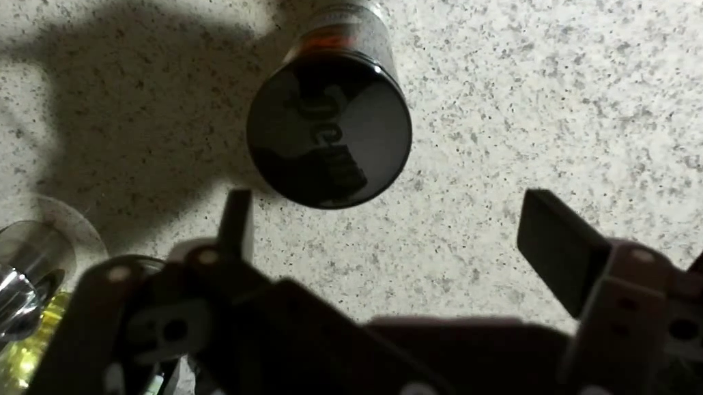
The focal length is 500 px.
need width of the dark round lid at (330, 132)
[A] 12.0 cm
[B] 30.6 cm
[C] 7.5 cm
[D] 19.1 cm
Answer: C
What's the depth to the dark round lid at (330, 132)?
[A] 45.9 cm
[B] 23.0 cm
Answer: B
